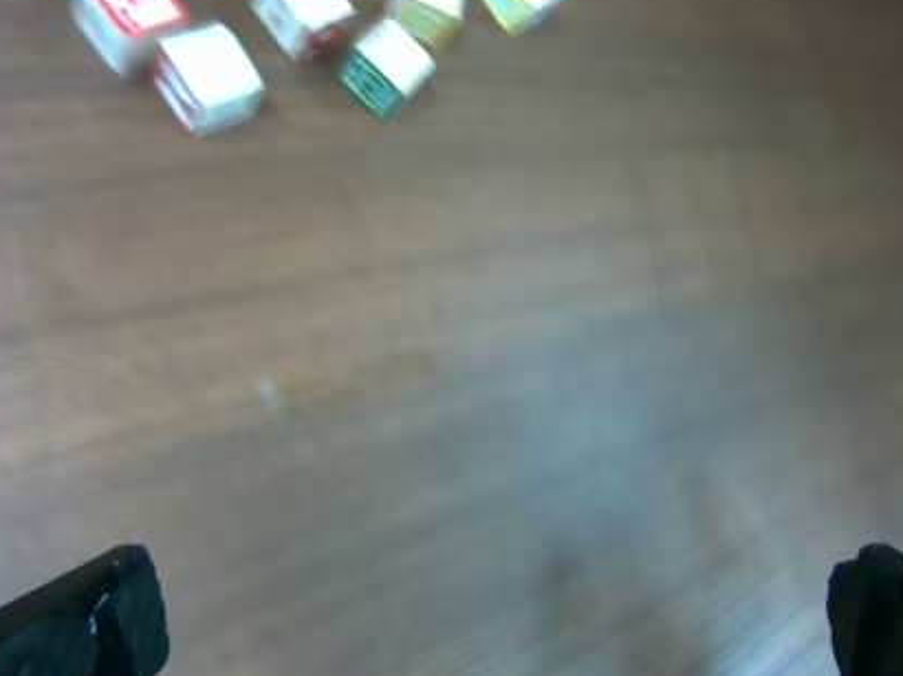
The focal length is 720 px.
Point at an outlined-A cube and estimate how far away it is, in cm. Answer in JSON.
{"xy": [126, 9], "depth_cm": 28.9}
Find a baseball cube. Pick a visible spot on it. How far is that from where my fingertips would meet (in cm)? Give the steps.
Where the fingertips would meet: at (500, 582), depth ≈ 9.5 cm
Baseball cube: at (386, 67), depth ≈ 34.9 cm
Forward = object depth - fingertip depth = 34.9 - 9.5 = 25.4 cm
Right of the fingertips ≈ -5.8 cm
Down from the fingertips ≈ -16.2 cm
Straight-line distance = sqrt(forward^2 + right^2 + down^2) = sqrt(25.4^2 + (-5.8)^2 + (-16.2)^2) = 30.7 cm
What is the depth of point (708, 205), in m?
0.507
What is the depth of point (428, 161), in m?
0.386
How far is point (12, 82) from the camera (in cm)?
28.6
